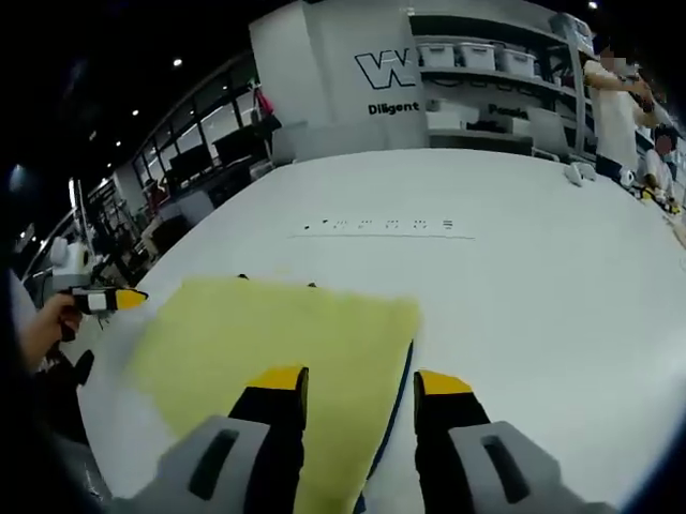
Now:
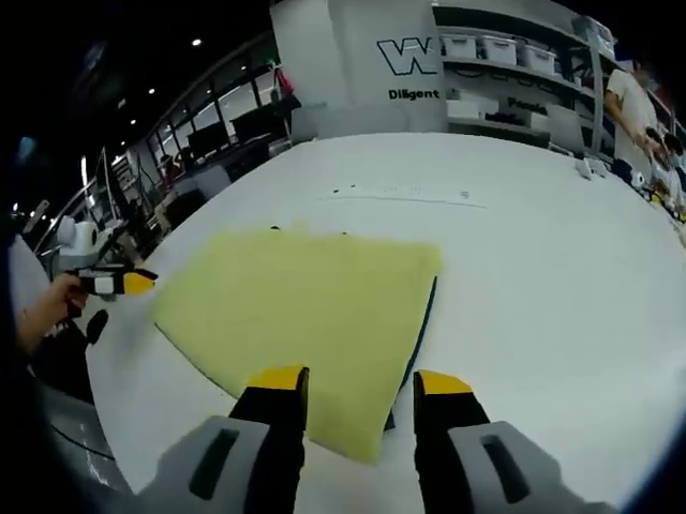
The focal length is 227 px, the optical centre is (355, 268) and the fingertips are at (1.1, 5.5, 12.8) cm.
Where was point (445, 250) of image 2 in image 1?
[424, 298]
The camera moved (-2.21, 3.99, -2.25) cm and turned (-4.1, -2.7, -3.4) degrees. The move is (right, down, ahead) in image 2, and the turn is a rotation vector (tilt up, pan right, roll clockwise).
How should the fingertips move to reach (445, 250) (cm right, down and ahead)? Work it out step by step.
Same point in image 1: (424, 298)
Lens distortion: too large to triangulate
Estimated depth: about 23.9 cm
Right of the camera: about 10.1 cm
Down from the camera: about -2.0 cm
Offset = (right, down, depth) - fingertips = (10.1, -2.0, 23.9) - (1.1, 5.5, 12.8) = (9.0, -7.5, 11.1) cm
Is that point where the fingertips would close? no
